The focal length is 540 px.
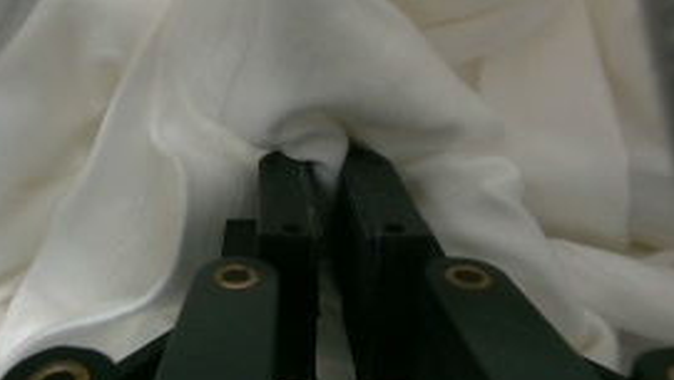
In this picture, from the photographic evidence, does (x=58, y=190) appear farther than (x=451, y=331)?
Yes

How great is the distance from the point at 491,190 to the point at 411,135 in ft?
0.058

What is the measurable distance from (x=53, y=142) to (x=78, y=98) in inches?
0.58

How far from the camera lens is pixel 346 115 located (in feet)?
0.338

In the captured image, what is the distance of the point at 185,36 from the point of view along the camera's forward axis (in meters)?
0.109

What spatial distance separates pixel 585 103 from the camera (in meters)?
0.146

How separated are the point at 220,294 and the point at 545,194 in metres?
0.101

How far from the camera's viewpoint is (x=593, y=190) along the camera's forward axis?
0.141 m

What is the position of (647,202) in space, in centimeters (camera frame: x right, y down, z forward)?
(7.6, 0.3, 14.3)

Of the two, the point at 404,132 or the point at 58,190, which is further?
the point at 58,190

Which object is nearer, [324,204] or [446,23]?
[324,204]

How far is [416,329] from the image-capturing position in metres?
0.080

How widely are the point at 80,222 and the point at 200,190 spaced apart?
0.116ft

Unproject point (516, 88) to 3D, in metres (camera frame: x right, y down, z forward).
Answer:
(0.047, -0.027, 0.148)

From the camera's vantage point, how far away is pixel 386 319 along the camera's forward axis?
80 millimetres

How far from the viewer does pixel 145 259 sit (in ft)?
0.357

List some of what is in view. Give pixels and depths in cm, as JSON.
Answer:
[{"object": "white cloth", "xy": [346, 8], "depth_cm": 9.6}]

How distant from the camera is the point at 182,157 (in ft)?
0.350
